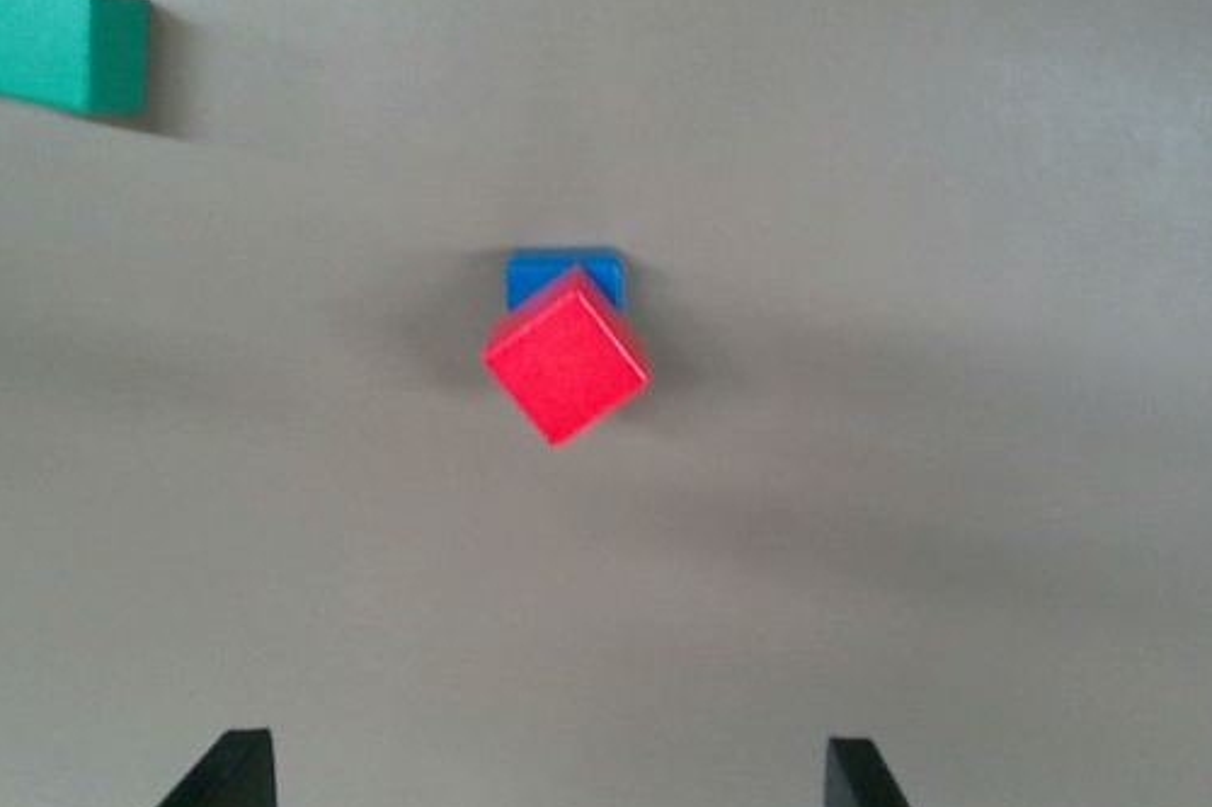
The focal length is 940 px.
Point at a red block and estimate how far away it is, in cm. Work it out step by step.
Pixel: (563, 352)
Opposite edges: (526, 304), (607, 412)
Apparent span = sqrt((607 - 526)^2 + (412 - 304)^2) = 135 px
Actual span ≈ 5.4 cm
Depth = focal length * actual span / apparent span = 940 * 5.4 / 135 = 37.6 cm
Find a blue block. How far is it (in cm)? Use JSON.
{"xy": [532, 270], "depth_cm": 40.3}
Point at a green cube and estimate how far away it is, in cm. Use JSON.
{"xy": [47, 39], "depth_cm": 36.3}
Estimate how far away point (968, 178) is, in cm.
44.4
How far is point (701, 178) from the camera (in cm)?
44.0
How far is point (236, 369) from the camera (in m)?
0.461
